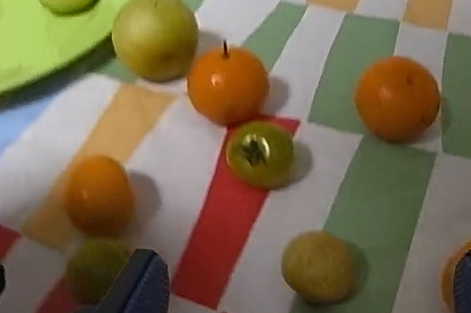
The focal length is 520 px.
Seen from the camera, does reaching the large yellow-green round fruit @ (155, 35) from its left put the hand between the orange fruit @ (395, 92) and the large yellow-green round fruit @ (155, 35)? Answer in JSON. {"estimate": "no"}
Nudging the large yellow-green round fruit @ (155, 35) so it sits further from the image's vertical centre line means moving it which way, right or left? Answer in JSON. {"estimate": "left"}
Someone faces the lens and wants the small yellow speckled fruit @ (319, 267). Starting from the orange fruit @ (395, 92), which way should they reach, their right or left? Answer in JSON. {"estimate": "right"}
Scanning the photo from top to bottom, do you reach the orange fruit @ (395, 92) before the large yellow-green round fruit @ (155, 35)? Answer in JSON. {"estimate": "no"}
